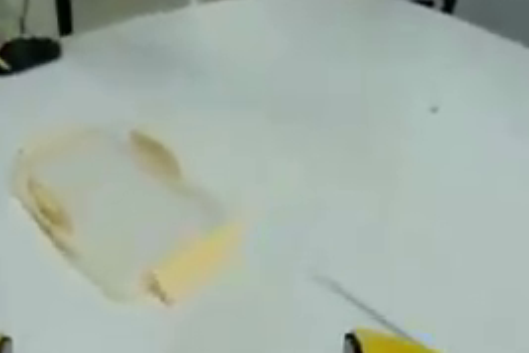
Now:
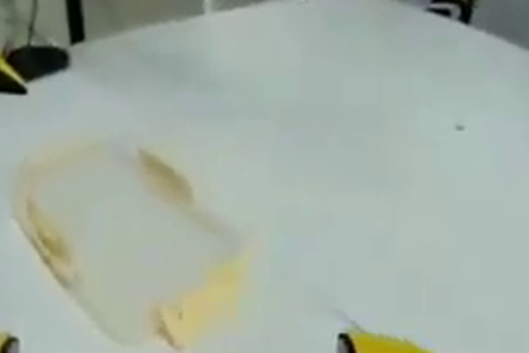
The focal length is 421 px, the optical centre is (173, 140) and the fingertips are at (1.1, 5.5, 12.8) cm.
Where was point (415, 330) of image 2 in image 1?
[399, 302]
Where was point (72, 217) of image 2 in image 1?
[71, 192]
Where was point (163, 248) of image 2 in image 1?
[154, 218]
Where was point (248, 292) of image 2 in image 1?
[235, 256]
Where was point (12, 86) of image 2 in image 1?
out of view
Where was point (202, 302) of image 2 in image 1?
[192, 264]
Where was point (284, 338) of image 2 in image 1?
[271, 297]
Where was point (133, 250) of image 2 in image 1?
[127, 220]
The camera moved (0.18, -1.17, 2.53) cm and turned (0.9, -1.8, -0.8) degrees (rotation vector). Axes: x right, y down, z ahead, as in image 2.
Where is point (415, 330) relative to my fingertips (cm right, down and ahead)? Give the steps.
Match in image 1: (399, 302)
Lens distortion: too large to triangulate
Depth ≈ 20.6 cm
Right of the camera ≈ 14.7 cm
Down from the camera ≈ 11.5 cm
Offset = (right, down, depth) - fingertips = (14.7, 11.5, 20.6) - (1.1, 5.5, 12.8) = (13.6, 6.0, 7.8) cm
Between the fingers? no
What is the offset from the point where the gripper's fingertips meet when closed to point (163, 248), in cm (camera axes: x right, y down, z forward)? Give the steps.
Match in image 1: (154, 218)
Lens distortion: too large to triangulate
Depth ≈ 27.6 cm
Right of the camera ≈ -0.6 cm
Down from the camera ≈ 7.3 cm
Offset = (right, down, depth) - fingertips = (-0.6, 7.3, 27.6) - (1.1, 5.5, 12.8) = (-1.7, 1.8, 14.8) cm
Between the fingers? no
